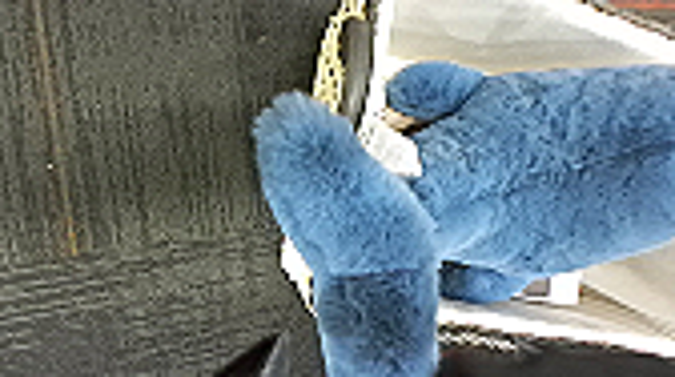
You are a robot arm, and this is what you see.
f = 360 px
Operator: Please tell me the depth of the spot at (492, 34) as seen from the camera. Answer in a sentence.
Robot: The estimated depth of the spot at (492, 34) from the camera is 32.3 cm.
Operator: How far from the camera would you say the spot at (660, 58) is? Answer in a sentence.
Robot: Looking through the camera, the spot at (660, 58) is about 30.6 cm away.
Operator: Tell me the distance between the camera and the spot at (279, 50). Answer in a sentence.
Robot: From the viewpoint of this photo, the spot at (279, 50) is 40.2 cm away.
Operator: please estimate depth for the spot at (162, 130)
Answer in a sentence.
Robot: Measured from the camera, the spot at (162, 130) is 36.9 cm away.
Operator: distance the spot at (660, 58) and the spot at (279, 50)
Answer in a sentence.
Robot: The spot at (660, 58) and the spot at (279, 50) are 35.7 cm apart.
